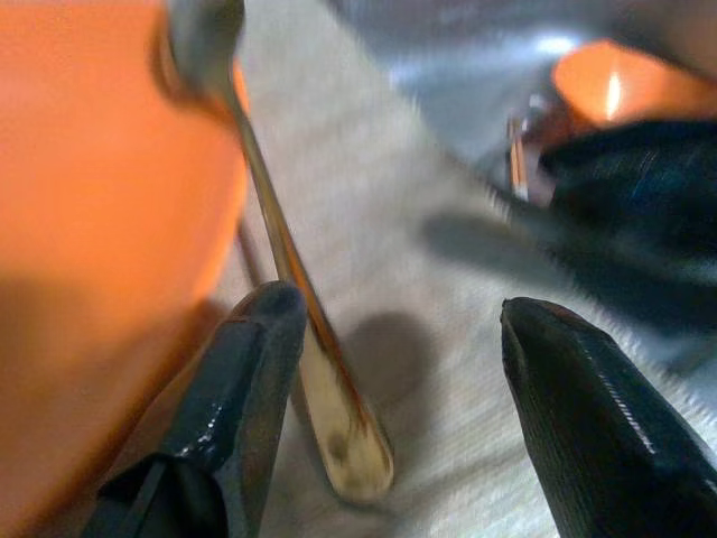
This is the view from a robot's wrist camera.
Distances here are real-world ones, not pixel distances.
[INFO] the spot at pixel (484,341) to the spot at pixel (467,446) straight line: 3.2 cm
[INFO] line length the spot at pixel (402,423) to the spot at pixel (236,112): 13.4 cm
[INFO] farther object (the spot at pixel (236,112) | the spot at pixel (467,446)): the spot at pixel (236,112)
[INFO] further back: the spot at pixel (484,341) or the spot at pixel (157,90): the spot at pixel (157,90)
